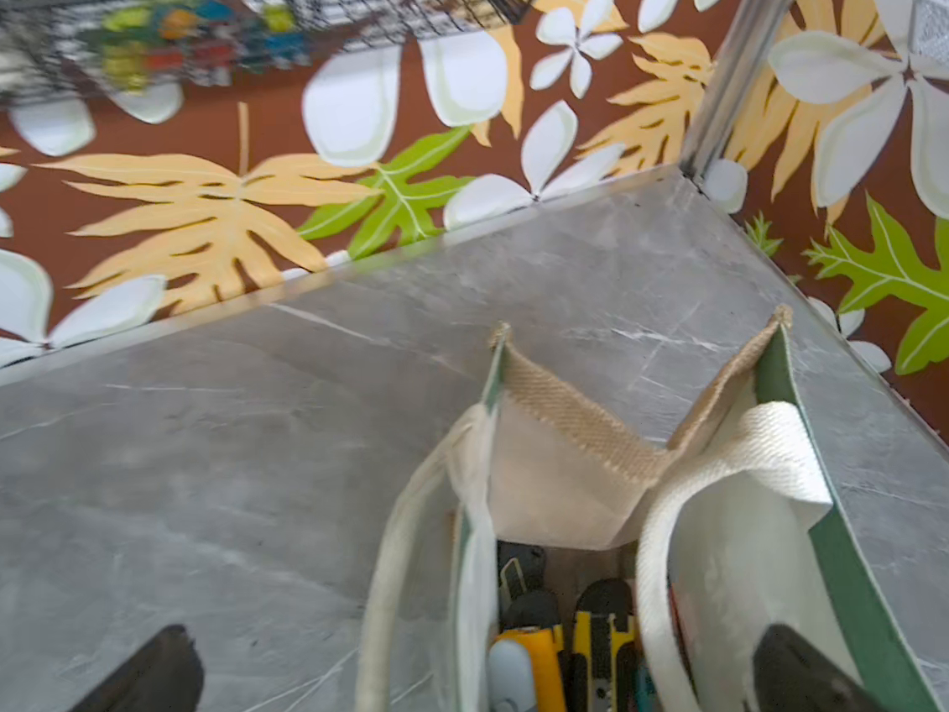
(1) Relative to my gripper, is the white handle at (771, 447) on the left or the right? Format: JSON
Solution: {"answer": "right"}
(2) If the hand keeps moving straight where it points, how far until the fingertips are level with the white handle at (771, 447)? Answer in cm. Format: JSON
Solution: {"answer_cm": 11.7}
